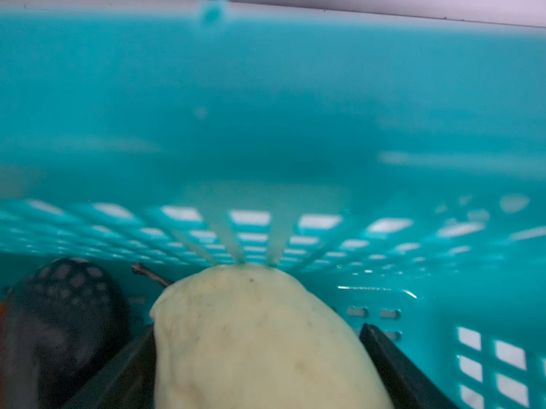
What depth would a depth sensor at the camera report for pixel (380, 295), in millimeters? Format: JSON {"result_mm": 120}
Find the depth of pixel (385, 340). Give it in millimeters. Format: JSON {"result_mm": 83}
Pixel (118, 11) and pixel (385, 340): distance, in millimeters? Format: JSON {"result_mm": 212}
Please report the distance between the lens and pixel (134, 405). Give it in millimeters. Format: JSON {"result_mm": 72}
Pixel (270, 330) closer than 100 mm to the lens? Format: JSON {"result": true}
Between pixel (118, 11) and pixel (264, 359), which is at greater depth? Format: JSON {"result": "pixel (118, 11)"}
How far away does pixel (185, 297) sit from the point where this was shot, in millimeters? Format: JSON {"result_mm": 83}
